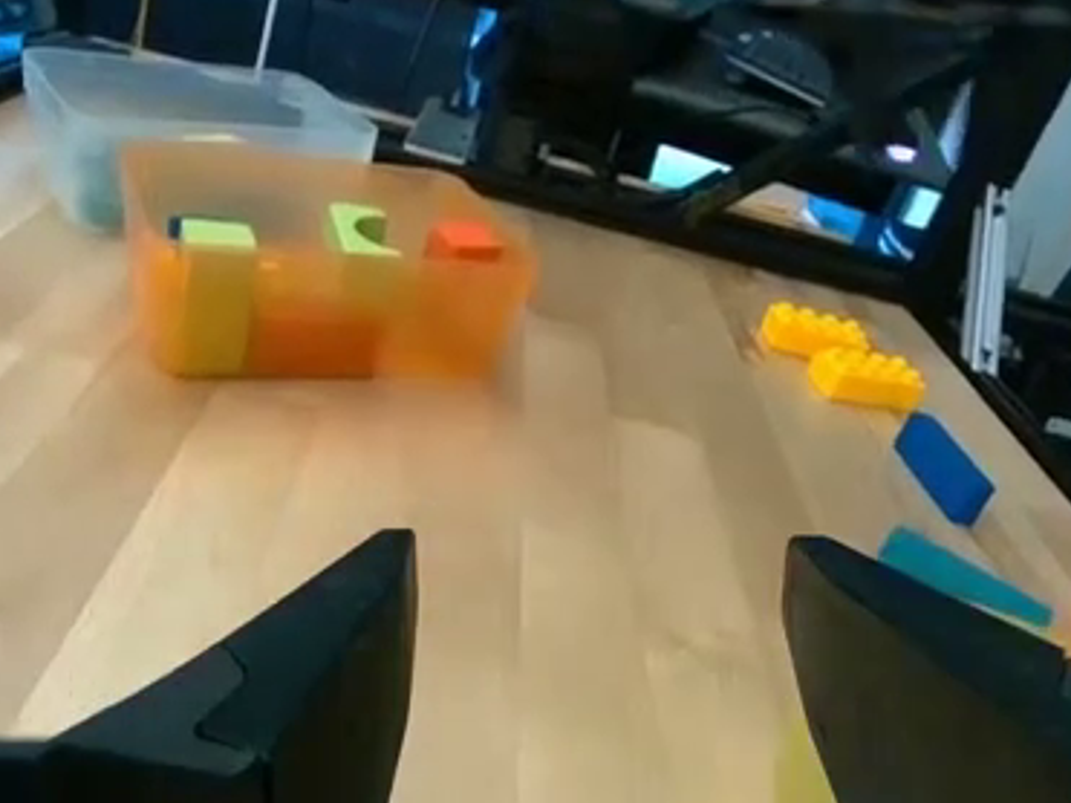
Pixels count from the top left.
Judged by distance to the camera, the yellow brick near (x=803, y=330) versus the orange tray near (x=275, y=296) is farther.
Which way the orange tray near (x=275, y=296) moves to reach the yellow brick near (x=803, y=330), left or right in the image: right.
